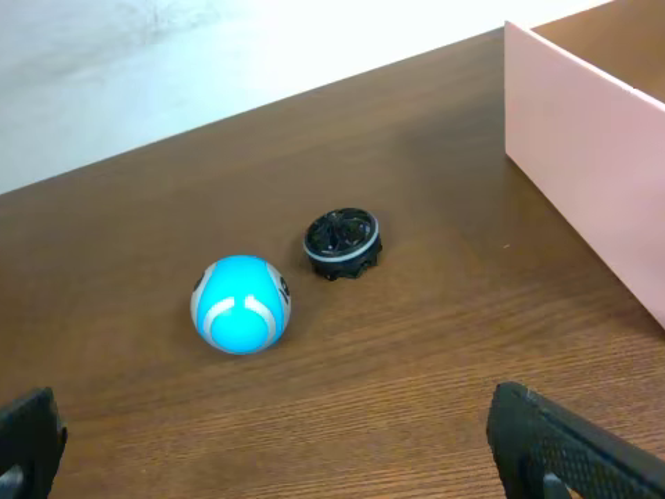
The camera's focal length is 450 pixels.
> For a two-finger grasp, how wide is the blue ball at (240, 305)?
That'd be about 5.7 cm.
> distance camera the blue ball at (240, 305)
25.0 cm.
